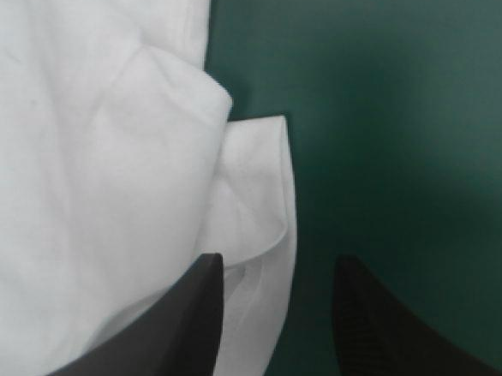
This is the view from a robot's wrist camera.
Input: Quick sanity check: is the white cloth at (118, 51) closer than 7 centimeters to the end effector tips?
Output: Nope
